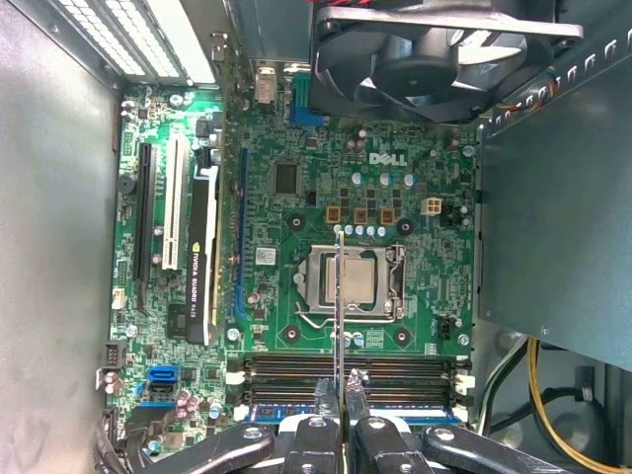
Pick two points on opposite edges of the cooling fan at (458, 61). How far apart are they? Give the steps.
Actual size ≈ 9.4 cm
Endpoints: (312, 61), (551, 61)
Size in pixels = 551 − 312 = 239 px
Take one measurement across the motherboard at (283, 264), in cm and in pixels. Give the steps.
Actual size ≈ 24.5 cm
Endpoints: (113, 261), (474, 269)
Size in pixels = √((474 − 113)² + (269 − 261)²) = 361 px
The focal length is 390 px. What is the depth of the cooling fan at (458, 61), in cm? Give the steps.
Depth = focal length × actual size ÷ size in pixels = 390 × 9.4 ÷ 239 = 15.3 cm
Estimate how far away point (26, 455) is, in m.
0.184
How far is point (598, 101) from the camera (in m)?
0.175
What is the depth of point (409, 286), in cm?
26.9
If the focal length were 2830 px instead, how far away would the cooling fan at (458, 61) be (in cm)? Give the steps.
Depth = focal length × actual size ÷ size in pixels = 2830 × 9.4 ÷ 239 = 111.3 cm
